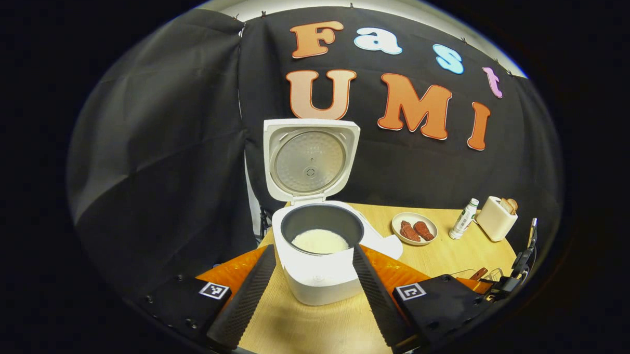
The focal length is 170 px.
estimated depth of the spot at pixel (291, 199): 18.7 inches
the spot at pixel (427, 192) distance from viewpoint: 27.6 inches
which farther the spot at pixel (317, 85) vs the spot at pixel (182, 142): the spot at pixel (317, 85)
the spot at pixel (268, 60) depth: 26.1 inches
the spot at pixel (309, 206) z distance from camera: 18.9 inches
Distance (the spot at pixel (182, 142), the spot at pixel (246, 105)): 17.6 inches
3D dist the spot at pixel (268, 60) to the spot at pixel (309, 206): 34.3 inches
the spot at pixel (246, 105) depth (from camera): 30.8 inches
